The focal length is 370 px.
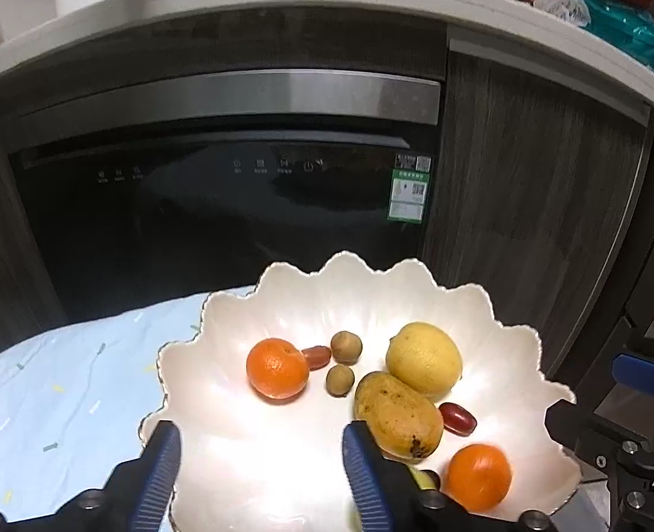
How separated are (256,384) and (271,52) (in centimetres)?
32.9

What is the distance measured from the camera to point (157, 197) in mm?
440

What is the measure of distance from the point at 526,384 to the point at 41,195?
0.631m

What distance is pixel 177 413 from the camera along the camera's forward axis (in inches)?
7.92

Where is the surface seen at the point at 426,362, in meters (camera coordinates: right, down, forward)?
(0.072, 0.065, 0.250)

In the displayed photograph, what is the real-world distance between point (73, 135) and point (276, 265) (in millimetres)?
340

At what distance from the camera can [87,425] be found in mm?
227

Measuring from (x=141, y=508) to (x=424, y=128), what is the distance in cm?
41.8

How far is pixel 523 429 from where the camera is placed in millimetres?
225

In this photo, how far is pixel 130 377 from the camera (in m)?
0.274

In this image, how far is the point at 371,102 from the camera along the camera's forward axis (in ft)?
1.230

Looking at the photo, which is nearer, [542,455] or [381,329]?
[542,455]

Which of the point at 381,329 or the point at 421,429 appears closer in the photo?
the point at 421,429

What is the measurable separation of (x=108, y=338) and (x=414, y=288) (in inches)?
11.51

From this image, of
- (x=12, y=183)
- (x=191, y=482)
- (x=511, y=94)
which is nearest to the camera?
(x=191, y=482)

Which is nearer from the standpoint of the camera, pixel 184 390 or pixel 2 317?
pixel 184 390

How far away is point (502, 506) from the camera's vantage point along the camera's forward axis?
0.606ft

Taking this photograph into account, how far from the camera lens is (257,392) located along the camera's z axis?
0.264 m

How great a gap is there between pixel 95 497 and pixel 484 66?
0.460 metres

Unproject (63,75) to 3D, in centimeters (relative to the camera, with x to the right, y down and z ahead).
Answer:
(-30.7, -26.3, 33.5)

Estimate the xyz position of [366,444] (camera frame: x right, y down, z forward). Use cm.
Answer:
(1.3, 5.0, 9.8)

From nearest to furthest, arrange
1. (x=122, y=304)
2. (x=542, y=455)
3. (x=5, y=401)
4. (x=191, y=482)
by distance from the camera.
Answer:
1. (x=191, y=482)
2. (x=542, y=455)
3. (x=5, y=401)
4. (x=122, y=304)

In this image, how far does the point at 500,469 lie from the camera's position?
0.603ft
